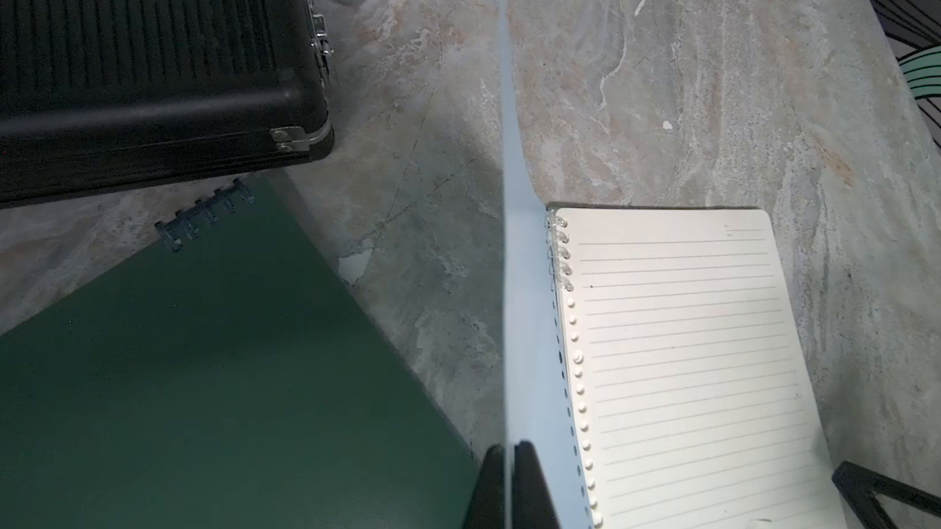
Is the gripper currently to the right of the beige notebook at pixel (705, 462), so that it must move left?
no
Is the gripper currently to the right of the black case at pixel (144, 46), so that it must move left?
yes
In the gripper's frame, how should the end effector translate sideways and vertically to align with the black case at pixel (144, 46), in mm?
left by 152 millimeters, then up by 80 millimeters
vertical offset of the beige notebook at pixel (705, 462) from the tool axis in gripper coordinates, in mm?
down by 138 millimeters
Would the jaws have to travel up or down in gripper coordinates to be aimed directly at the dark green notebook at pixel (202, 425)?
down
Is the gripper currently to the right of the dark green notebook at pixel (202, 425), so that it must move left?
yes
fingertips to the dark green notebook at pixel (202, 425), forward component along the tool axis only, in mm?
62 millimeters
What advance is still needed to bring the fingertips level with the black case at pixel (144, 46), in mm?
115 millimeters
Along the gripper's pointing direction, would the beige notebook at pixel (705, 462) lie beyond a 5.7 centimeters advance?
yes
